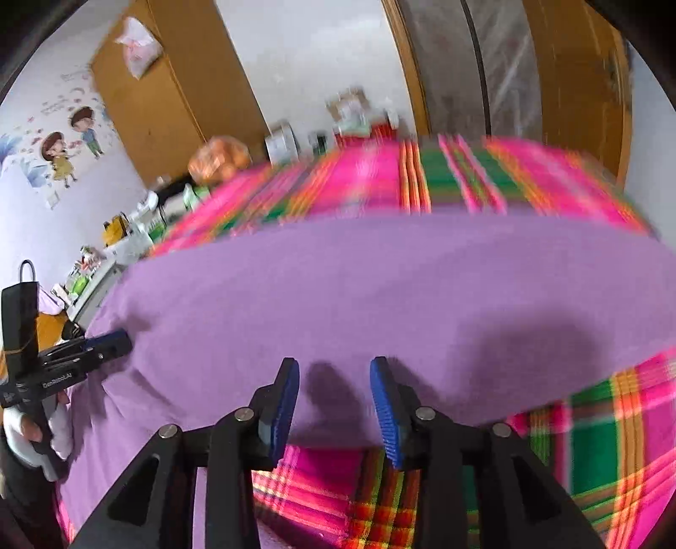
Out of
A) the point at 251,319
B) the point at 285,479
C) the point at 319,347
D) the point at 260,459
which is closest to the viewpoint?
the point at 260,459

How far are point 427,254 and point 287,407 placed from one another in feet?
0.43

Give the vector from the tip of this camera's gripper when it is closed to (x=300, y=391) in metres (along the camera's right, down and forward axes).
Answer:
(-0.019, 0.013, 0.002)

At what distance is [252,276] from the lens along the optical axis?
207 millimetres

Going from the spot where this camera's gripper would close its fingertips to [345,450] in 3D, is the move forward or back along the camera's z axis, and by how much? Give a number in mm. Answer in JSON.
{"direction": "back", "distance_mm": 21}

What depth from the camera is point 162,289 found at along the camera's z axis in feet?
0.81

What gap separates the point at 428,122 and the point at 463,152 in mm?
1160

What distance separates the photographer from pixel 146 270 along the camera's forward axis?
30.0 cm

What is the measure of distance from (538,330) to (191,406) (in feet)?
0.70

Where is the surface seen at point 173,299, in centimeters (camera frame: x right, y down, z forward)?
(-16.3, 0.2, 22.7)

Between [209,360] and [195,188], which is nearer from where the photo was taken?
[209,360]

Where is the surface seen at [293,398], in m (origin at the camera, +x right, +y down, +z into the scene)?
(-0.016, 0.040, 0.097)

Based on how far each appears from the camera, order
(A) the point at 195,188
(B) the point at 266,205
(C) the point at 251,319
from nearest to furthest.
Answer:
(C) the point at 251,319
(B) the point at 266,205
(A) the point at 195,188

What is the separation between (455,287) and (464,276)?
0.01 m

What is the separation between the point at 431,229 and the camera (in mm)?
182

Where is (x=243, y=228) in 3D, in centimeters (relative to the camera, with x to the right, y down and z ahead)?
(-11.0, -8.4, 29.6)

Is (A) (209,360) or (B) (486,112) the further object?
(B) (486,112)

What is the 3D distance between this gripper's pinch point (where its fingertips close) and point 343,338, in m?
0.02

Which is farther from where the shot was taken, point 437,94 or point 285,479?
point 437,94

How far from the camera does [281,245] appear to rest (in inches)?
8.75

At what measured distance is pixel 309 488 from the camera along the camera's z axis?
3.88 inches

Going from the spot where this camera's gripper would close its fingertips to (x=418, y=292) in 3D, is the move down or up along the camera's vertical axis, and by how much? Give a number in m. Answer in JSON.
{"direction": "up", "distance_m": 0.039}

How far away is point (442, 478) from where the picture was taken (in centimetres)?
4.8

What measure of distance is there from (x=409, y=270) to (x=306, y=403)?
0.10 m

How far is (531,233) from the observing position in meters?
0.15

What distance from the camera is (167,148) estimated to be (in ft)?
3.49

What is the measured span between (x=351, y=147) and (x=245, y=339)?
39.6 cm
